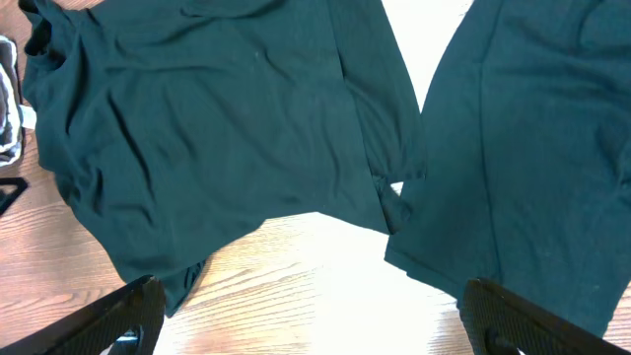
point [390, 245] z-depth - 366 millimeters.
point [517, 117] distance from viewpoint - 309 millimeters.
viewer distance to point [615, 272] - 303 millimeters.
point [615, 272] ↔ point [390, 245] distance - 210 millimeters.
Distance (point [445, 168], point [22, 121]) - 666 millimeters.
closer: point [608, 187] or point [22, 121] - Point [608, 187].
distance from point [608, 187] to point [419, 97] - 190 millimeters.
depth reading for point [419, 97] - 342 millimeters.
